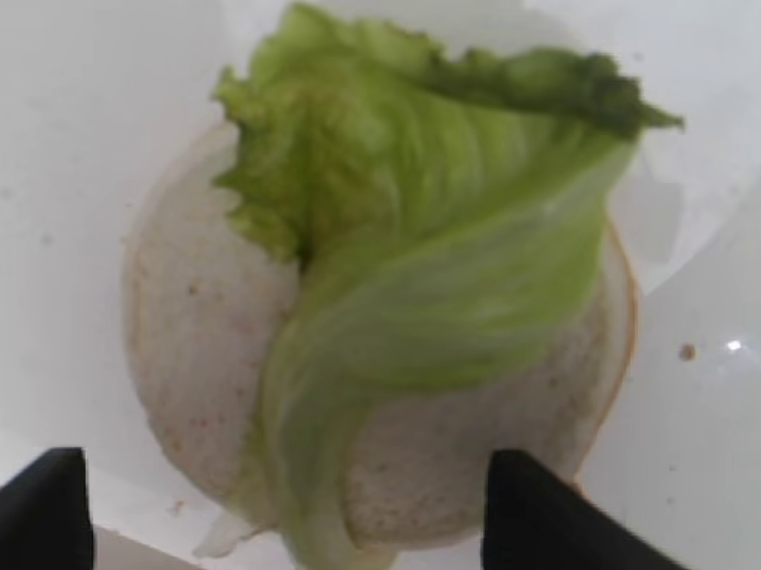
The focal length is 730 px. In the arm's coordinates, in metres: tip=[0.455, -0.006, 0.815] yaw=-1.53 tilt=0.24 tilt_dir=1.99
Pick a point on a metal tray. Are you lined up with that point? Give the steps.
Metal tray: pixel (0, 194)
Going straight down, the gripper lands at: (300, 467)
Offset right in the picture ≈ -0.069 m
Offset up in the picture ≈ 0.036 m
Picture right, in the arm's axes = (cos(yaw), sin(yaw)) = (cos(-1.53), sin(-1.53)) = (0.041, -0.999)
Picture up, in the arm's axes = (-sin(yaw), cos(yaw)) = (0.999, 0.041)
Move = offset right * picture right + offset up * picture up = -0.069 * (0.041, -0.999) + 0.036 * (0.999, 0.041) = (0.033, 0.070) m
New position = tip + move = (0.455, -0.006) + (0.033, 0.070) = (0.488, 0.064) m
Length of the move = sqrt(0.033^2 + 0.070^2) = 0.077 m
Lined up (within 0.02 m)? 0.077 >= 0.02, so no
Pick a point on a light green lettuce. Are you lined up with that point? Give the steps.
Light green lettuce: pixel (436, 267)
Going straight down, the gripper lands at: (300, 467)
Offset right in the picture ≈ 0.019 m
Offset up in the picture ≈ 0.042 m
Picture right, in the arm's axes = (cos(yaw), sin(yaw)) = (cos(-1.53), sin(-1.53)) = (0.041, -0.999)
Picture up, in the arm's axes = (-sin(yaw), cos(yaw)) = (0.999, 0.041)
Move = offset right * picture right + offset up * picture up = 0.019 * (0.041, -0.999) + 0.042 * (0.999, 0.041) = (0.043, -0.017) m
New position = tip + move = (0.455, -0.006) + (0.043, -0.017) = (0.498, -0.023) m
Length of the move = sqrt(0.043^2 + (-0.017)^2) = 0.046 m
Lined up (within 0.02 m)? 0.046 >= 0.02, so no
